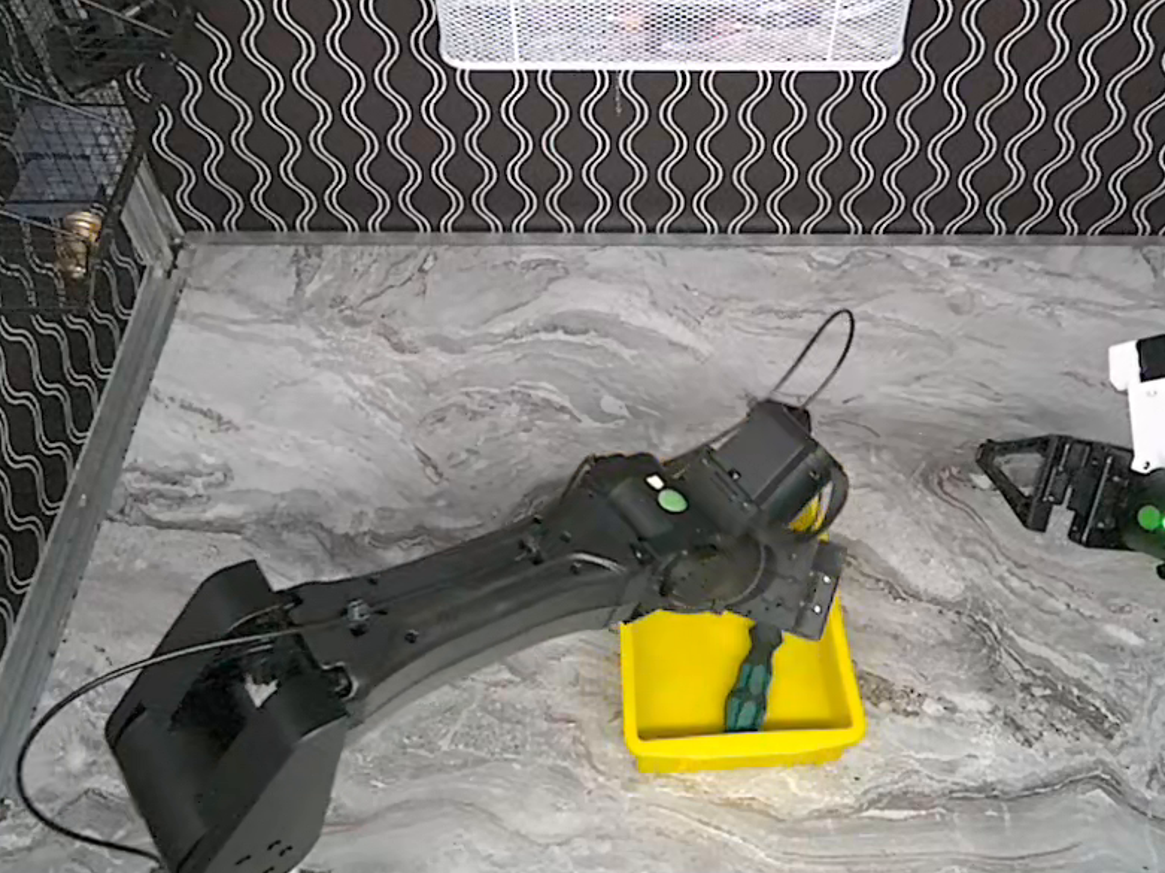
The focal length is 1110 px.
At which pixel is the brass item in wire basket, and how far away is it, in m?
(78, 227), 0.829 m
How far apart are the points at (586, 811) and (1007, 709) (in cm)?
34.8
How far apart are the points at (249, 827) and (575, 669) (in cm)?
48.5
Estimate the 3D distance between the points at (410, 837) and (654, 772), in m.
0.191
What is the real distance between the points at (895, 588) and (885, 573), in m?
0.018
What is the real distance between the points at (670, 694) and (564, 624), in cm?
38.1
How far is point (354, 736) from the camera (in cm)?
48.2
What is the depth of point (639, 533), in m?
0.579
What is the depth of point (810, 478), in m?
0.655
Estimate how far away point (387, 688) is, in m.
0.478
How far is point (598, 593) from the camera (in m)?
0.557
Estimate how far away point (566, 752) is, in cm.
88.3
